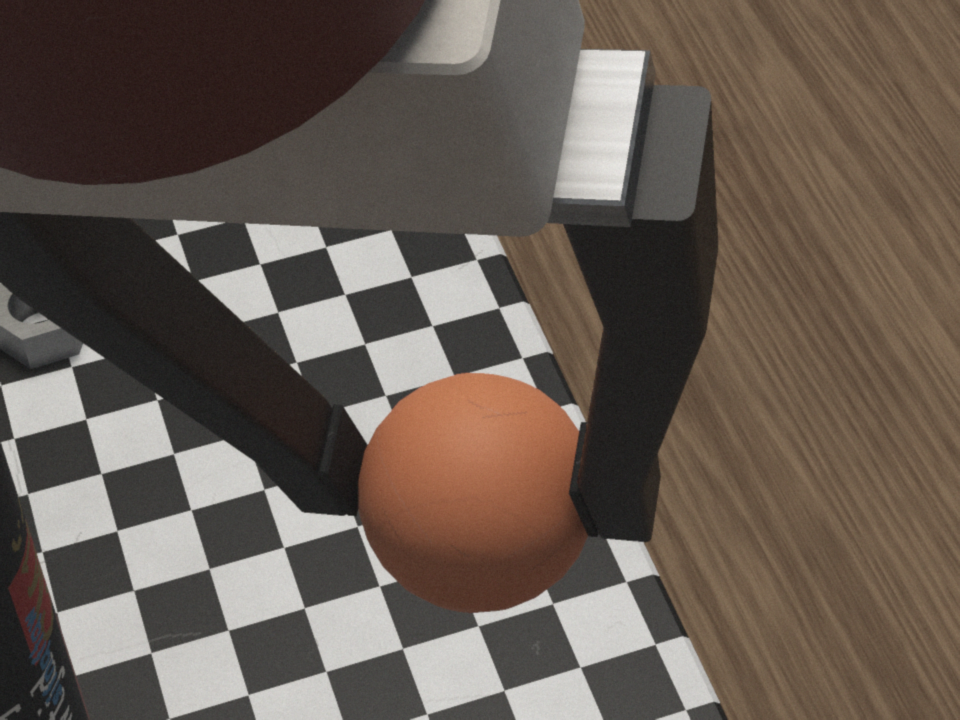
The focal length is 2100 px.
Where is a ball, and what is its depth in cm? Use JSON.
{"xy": [472, 493], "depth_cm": 35.6}
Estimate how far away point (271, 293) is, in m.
0.639
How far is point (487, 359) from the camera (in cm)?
62.0
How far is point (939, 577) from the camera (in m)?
1.300
